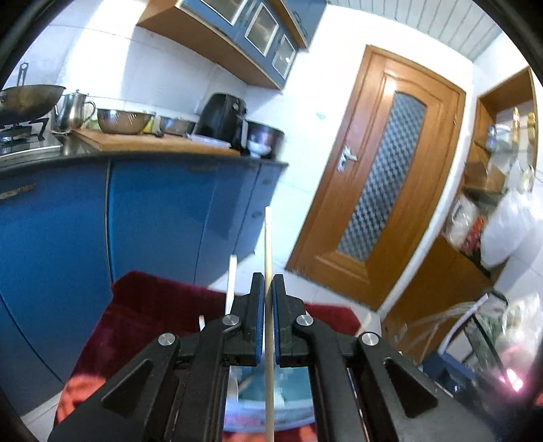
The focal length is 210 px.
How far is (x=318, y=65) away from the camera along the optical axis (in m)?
1.193

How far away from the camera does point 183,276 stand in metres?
0.882

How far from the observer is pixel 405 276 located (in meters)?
1.306

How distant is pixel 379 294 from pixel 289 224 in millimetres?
923

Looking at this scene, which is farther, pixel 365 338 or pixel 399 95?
pixel 399 95

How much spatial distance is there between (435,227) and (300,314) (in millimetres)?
1565

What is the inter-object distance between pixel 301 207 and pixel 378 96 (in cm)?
102.2

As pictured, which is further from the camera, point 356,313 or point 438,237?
point 356,313

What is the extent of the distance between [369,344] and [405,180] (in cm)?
149.1

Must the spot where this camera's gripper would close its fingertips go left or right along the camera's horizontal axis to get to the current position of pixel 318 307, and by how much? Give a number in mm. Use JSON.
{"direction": "right", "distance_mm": 119}

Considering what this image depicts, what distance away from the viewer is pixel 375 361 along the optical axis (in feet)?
0.171

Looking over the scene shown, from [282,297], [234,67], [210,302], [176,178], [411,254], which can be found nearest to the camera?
[282,297]

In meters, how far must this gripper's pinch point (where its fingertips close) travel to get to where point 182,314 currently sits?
0.294

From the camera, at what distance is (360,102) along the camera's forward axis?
3.848 feet

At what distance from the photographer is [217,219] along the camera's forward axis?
0.962 meters

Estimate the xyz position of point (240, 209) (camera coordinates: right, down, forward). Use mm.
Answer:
(-171, -94, 1153)

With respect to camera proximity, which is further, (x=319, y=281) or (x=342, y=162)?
(x=319, y=281)

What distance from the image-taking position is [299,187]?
1495 millimetres

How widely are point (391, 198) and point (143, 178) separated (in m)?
1.428

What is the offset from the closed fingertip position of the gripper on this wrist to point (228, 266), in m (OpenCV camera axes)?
(-0.283, 0.225, 1.222)

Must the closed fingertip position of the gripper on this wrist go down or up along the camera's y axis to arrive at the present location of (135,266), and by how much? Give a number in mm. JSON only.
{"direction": "down", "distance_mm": 92}

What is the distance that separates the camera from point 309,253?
1.586 meters

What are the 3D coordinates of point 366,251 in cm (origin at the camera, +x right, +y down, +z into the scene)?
(70.7, 17.9, 142.8)

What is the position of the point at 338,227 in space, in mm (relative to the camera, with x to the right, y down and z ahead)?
(486, 3, 1457)

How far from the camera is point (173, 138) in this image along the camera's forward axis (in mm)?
679

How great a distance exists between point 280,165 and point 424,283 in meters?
1.242

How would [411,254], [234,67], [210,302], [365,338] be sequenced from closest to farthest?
[365,338] → [210,302] → [234,67] → [411,254]
